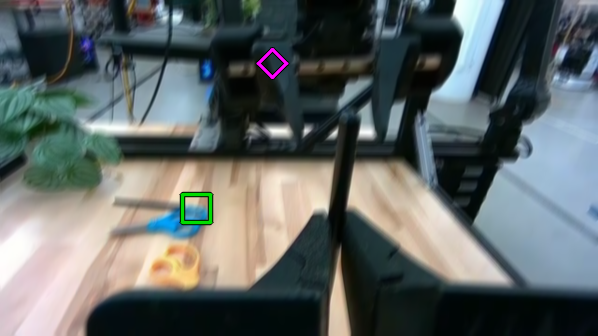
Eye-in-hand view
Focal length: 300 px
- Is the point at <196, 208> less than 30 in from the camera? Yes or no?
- yes
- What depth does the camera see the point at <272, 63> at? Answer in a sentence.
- The distance between the lens and the point at <272, 63> is 8.5 in.
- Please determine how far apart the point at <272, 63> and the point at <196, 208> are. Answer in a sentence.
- A straight line from the point at <272, 63> to the point at <196, 208> would be 11.6 in long.
